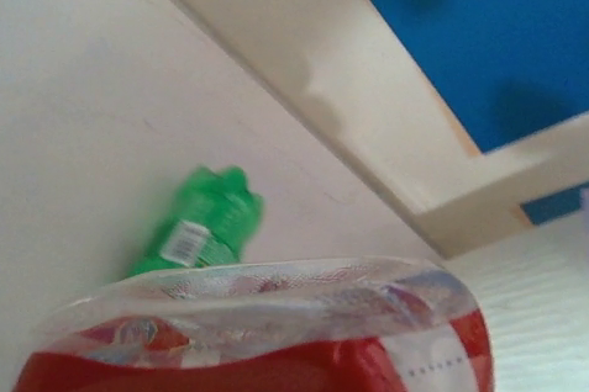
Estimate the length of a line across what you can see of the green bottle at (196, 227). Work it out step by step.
Actual size ≈ 5.1 cm
Endpoints: (171, 213), (241, 254)
Size in the image = √((241 − 171)² + (254 − 213)²) = 81 px
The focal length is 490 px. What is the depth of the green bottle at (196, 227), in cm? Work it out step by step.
Depth = focal length × actual size / size in the image = 490 × 5.1 / 81 = 30.9 cm
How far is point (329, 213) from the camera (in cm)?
52.4
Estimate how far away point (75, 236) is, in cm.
28.7
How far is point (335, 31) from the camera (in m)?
0.497
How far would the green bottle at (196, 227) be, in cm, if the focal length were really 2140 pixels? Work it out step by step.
Depth = focal length × actual size / size in the image = 2140 × 5.1 / 81 = 134.7 cm
